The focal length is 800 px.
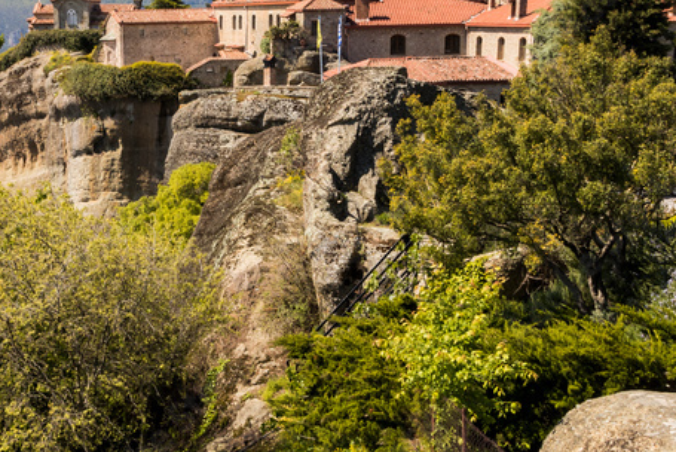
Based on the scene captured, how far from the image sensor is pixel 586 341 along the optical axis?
1255cm

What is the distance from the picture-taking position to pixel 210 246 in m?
24.8

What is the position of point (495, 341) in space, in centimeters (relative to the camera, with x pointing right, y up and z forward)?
(242, -181, 1287)

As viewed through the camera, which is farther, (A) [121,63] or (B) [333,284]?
(A) [121,63]

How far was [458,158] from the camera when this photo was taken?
15307 millimetres

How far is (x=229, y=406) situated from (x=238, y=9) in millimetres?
43305

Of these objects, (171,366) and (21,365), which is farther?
(171,366)

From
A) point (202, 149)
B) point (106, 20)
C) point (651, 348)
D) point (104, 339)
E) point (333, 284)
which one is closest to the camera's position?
point (651, 348)

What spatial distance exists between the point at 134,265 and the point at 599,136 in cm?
942

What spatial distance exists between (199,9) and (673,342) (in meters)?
52.4

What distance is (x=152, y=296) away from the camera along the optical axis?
16.7m

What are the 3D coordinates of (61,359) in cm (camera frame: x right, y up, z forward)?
(-563, -271, 1561)

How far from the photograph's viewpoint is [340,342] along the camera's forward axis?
15.0m

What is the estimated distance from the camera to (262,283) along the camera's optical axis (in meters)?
21.1

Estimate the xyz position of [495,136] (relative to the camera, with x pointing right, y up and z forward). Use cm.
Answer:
(283, 165, 1515)

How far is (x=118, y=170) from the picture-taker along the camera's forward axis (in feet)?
156

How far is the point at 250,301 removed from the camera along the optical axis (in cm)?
2087

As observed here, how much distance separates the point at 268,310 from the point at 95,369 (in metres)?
5.87

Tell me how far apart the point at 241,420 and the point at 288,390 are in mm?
1758

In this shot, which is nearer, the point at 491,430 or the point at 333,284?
the point at 491,430

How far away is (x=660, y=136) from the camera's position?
15.7m

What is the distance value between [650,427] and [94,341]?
33.2 feet

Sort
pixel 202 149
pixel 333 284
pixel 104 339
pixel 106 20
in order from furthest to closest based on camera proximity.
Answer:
pixel 106 20, pixel 202 149, pixel 333 284, pixel 104 339
